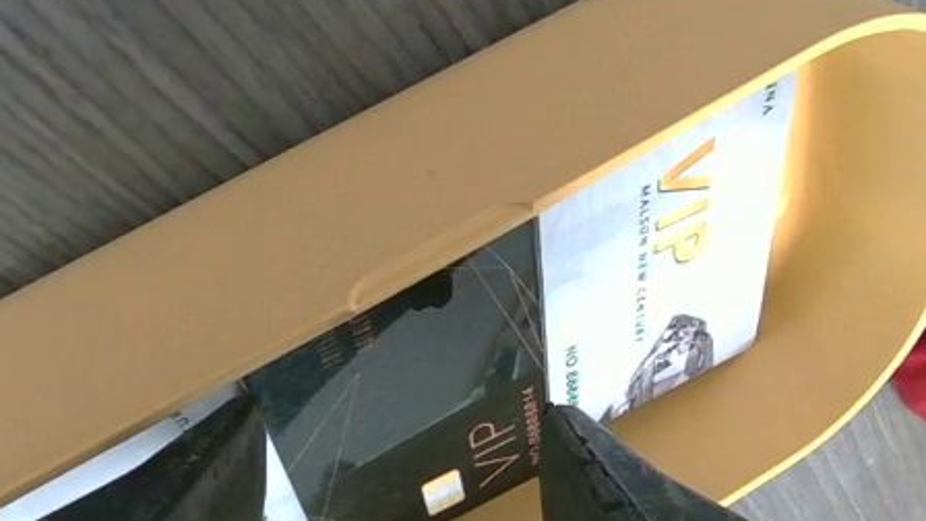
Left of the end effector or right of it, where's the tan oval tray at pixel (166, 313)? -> left
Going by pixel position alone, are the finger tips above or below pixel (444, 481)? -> above
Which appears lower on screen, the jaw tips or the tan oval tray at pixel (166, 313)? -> the jaw tips
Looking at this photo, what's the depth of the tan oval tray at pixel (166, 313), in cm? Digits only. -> 12
